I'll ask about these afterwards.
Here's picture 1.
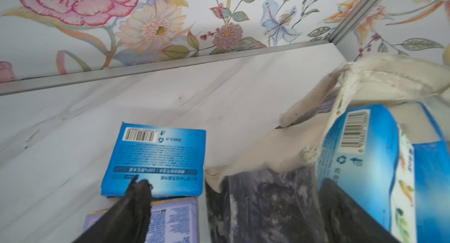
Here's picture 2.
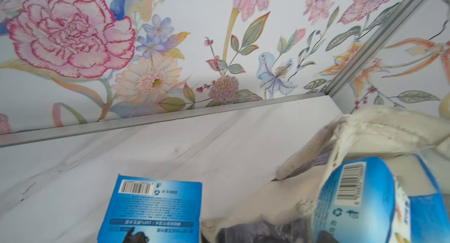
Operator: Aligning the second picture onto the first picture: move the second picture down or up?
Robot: up
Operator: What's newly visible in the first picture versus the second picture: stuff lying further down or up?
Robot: down
